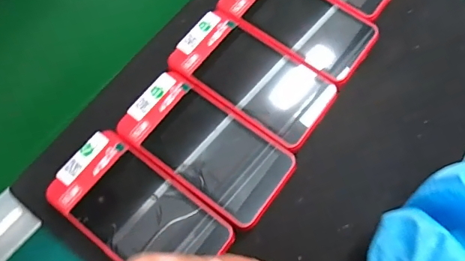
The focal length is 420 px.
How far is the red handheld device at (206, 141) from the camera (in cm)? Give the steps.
Endpoints: (137, 98), (274, 199)
True size ~ 12.1 cm
Size in pixels = sqrt((274 - 137)**2 + (199 - 98)**2) = 170 px
Depth = focal length * true size / size in pixels = 420 * 12.1 / 170 = 29.9 cm
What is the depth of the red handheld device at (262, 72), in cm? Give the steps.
Endpoints: (188, 32), (319, 122)
True size ~ 12.0 cm
Size in pixels = sqrt((319 - 188)**2 + (122 - 32)**2) = 159 px
Depth = focal length * true size / size in pixels = 420 * 12.0 / 159 = 31.7 cm
